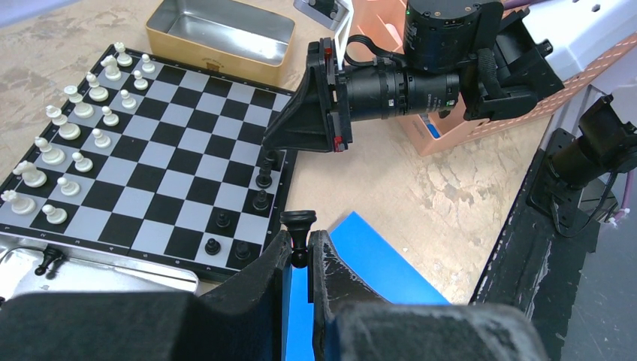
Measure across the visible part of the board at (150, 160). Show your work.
Actual span ≈ 28.2 cm
Edge pixels: (40, 135), (286, 191)
Apparent span = √((286 - 40)² + (191 - 135)²) = 252 px
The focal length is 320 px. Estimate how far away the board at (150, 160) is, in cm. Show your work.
Distance = focal length · actual span / apparent span = 320 · 28.2 / 252 = 35.8 cm
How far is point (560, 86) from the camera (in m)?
0.290
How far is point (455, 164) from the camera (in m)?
0.491
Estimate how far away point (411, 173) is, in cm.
46.4
